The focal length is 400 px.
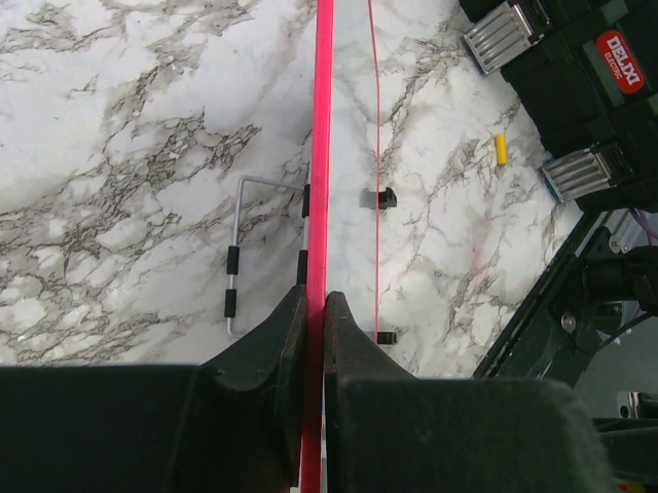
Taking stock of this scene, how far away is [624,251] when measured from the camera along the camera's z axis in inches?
26.09

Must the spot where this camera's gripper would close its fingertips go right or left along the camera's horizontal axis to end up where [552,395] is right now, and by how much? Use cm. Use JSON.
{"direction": "right", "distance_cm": 2.5}

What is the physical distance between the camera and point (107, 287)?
0.329 meters

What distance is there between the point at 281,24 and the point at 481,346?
44.4 cm

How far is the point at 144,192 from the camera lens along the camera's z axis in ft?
1.150

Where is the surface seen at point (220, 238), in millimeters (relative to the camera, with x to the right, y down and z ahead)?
(-104, -12, 375)

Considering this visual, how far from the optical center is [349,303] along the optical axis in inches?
16.79

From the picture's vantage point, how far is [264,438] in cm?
5.5

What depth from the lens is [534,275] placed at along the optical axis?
56.2 cm

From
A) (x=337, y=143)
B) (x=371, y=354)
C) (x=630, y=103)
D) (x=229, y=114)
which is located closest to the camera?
(x=371, y=354)

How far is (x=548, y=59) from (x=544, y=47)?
0.016m

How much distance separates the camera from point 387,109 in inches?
18.99

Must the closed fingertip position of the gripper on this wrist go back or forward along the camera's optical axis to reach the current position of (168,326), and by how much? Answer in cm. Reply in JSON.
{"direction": "forward", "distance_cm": 19.6}

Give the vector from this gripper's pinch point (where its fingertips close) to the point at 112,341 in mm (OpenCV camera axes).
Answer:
(-172, 55, 177)

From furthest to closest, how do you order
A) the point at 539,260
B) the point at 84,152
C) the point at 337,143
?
the point at 539,260 → the point at 337,143 → the point at 84,152

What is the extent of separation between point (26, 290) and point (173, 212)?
4.93 inches

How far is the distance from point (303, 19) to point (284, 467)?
18.86 inches

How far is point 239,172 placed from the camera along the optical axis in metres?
0.391

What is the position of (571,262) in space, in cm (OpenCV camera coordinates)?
(35.6, 1.6, 59.3)

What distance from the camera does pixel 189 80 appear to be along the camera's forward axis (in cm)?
38.0

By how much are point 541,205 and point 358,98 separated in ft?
1.059

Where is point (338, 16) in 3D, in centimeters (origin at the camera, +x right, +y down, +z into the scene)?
(0.8, -27.5, 46.8)

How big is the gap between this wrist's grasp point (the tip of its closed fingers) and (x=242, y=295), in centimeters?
24.2

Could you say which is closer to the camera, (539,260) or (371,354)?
(371,354)

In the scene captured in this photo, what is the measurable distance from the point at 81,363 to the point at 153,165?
0.571 feet

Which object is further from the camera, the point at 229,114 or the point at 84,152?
the point at 229,114

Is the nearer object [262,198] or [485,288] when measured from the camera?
[262,198]
